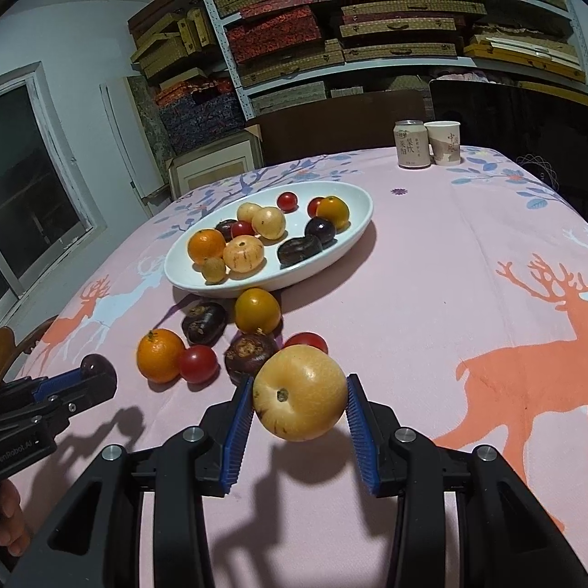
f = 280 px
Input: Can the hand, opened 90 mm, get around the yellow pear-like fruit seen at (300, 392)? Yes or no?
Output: yes
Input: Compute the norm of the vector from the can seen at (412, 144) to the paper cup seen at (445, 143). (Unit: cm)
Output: 6.7 cm
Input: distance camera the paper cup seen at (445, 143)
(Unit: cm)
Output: 39.8 cm
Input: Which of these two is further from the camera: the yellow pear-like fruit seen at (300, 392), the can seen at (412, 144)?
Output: the can
